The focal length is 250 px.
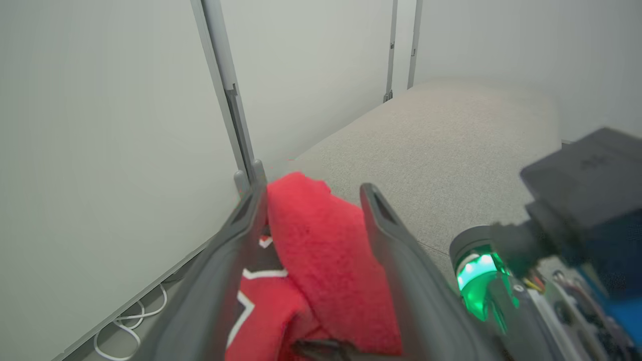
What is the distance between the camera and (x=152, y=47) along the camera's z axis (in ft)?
1.686

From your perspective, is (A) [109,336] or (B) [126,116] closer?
(B) [126,116]

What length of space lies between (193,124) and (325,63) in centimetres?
58.6

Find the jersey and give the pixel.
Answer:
(321, 251)

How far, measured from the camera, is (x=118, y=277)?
1.889 feet

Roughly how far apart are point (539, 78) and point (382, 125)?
34.52 inches

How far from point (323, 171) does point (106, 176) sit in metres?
0.466

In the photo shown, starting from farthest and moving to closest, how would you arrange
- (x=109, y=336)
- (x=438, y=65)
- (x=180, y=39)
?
(x=438, y=65) → (x=109, y=336) → (x=180, y=39)

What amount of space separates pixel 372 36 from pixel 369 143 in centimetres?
86.1

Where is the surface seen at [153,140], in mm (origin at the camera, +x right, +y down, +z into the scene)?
(-393, -76, 566)

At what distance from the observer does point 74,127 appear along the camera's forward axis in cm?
44.5

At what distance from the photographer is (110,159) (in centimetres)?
50.5

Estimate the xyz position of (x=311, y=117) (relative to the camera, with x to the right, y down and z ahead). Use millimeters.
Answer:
(-38, -231, 1021)

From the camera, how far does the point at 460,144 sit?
55.8 centimetres

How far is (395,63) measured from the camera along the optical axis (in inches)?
56.66

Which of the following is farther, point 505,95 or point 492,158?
point 505,95

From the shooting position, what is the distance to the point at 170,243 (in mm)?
668

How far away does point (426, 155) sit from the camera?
532 mm
